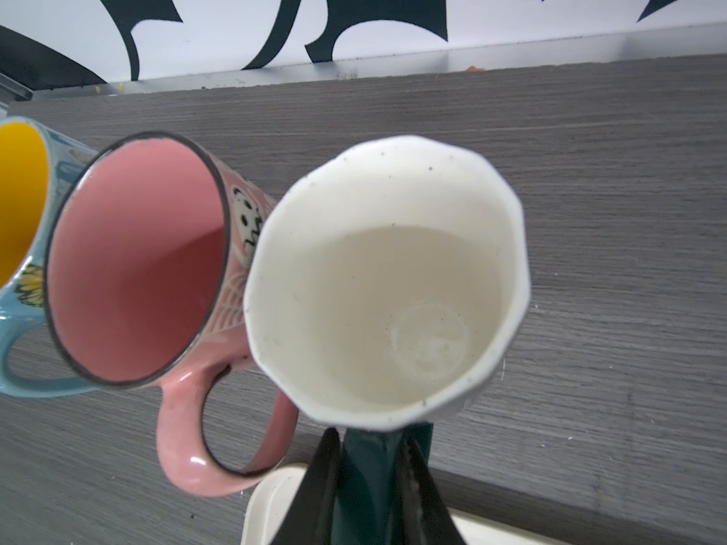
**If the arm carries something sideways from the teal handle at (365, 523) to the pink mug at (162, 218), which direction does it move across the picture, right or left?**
Left.

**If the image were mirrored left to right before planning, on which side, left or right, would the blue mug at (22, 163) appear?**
Right.

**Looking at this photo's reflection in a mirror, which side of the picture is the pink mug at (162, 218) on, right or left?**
Right.

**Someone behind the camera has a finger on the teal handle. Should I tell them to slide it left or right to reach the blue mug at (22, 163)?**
Left.

